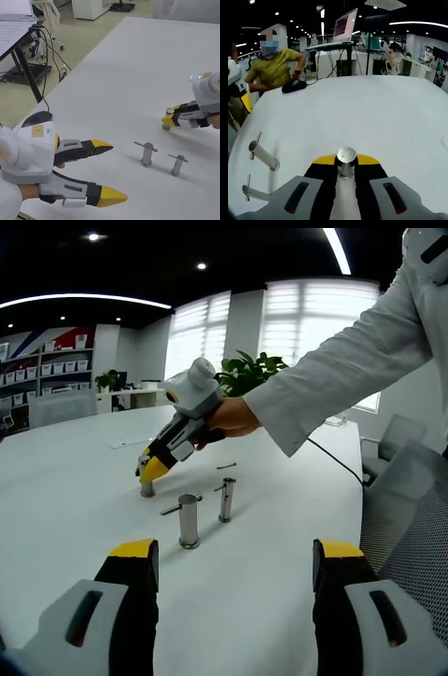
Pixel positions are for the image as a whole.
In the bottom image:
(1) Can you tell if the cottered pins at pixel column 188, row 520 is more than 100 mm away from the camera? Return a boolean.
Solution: True
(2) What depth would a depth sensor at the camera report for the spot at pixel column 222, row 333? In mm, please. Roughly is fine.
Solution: Approx. 2935 mm
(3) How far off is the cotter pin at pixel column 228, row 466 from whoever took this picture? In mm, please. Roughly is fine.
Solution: Approx. 433 mm
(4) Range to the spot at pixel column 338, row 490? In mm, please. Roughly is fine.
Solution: Approx. 358 mm
